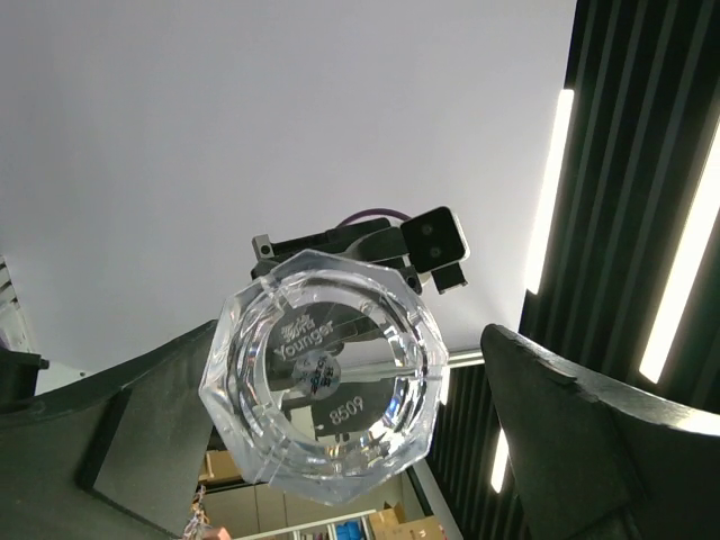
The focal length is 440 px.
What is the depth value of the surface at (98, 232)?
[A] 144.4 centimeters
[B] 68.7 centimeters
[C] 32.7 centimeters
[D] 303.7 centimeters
[B] 68.7 centimeters
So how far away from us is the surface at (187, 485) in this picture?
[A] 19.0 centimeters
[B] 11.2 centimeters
[B] 11.2 centimeters
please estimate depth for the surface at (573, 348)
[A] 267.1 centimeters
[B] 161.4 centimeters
[A] 267.1 centimeters
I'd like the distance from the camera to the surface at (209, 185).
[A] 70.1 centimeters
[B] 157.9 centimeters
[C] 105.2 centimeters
[A] 70.1 centimeters
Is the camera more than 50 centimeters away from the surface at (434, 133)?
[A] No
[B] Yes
[B] Yes
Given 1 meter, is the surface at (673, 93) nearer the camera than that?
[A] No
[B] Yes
[A] No
